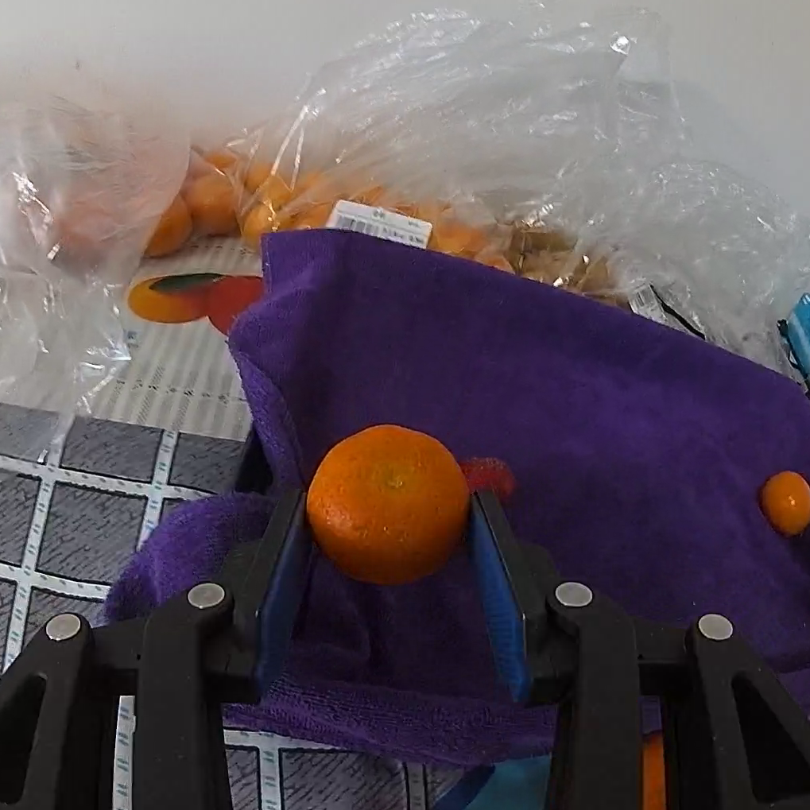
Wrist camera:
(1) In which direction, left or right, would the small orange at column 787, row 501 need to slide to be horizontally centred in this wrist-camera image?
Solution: left
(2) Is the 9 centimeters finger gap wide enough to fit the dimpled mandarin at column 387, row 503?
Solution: yes
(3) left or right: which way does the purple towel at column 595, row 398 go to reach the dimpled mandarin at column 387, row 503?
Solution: left
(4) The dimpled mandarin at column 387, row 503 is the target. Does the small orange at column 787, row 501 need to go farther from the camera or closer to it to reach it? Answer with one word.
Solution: closer
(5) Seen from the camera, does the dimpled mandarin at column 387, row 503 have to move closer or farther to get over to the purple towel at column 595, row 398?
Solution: farther
